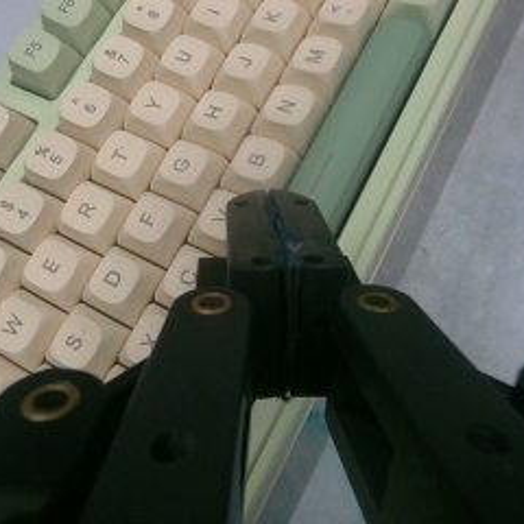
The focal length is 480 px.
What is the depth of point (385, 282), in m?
0.143
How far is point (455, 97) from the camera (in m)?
0.146
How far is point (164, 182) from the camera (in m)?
0.134
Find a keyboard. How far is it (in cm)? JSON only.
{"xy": [160, 105], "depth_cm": 14.3}
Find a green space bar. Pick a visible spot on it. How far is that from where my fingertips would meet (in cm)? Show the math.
Where the fingertips would meet: at (263, 242), depth ~ 10.8 cm
Green space bar: at (337, 164), depth ~ 12.7 cm
Forward = object depth - fingertip depth = 12.7 - 10.8 = 1.9 cm
Right of the fingertips ~ 2.1 cm
Down from the fingertips ~ -2.2 cm
Total distance = sqrt(forward**2 + right**2 + down**2) = sqrt(1.9**2 + 2.1**2 + (-2.2)**2) = 3.6 cm
